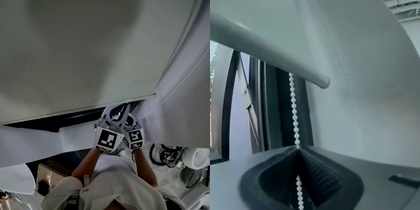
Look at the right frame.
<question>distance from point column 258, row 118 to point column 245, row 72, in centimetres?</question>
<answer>18.5 centimetres</answer>
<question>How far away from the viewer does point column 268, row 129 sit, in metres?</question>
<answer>0.153 metres</answer>
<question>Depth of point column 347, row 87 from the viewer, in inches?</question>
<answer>7.3 inches</answer>
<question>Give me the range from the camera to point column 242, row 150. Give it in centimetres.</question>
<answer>25.0 centimetres</answer>
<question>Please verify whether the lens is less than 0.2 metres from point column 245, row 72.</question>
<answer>no</answer>
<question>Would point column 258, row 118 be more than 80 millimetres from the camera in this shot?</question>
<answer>yes</answer>
